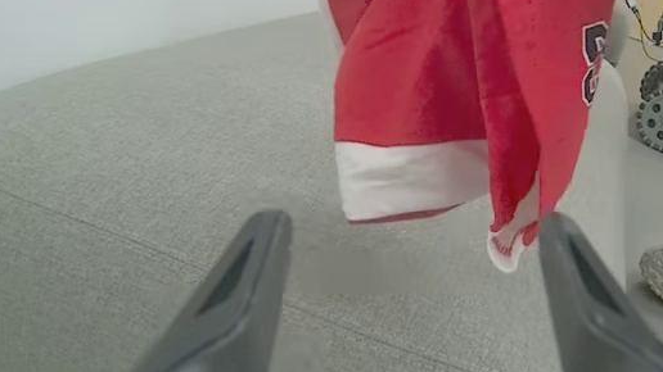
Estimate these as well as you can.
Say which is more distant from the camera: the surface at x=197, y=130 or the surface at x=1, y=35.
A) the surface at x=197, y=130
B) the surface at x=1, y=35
B
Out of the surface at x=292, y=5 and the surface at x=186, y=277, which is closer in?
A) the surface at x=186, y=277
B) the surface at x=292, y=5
A
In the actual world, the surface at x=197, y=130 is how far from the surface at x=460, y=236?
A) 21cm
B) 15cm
A
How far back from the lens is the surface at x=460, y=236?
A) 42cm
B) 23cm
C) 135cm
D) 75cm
A
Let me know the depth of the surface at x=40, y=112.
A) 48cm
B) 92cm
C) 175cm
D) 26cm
A
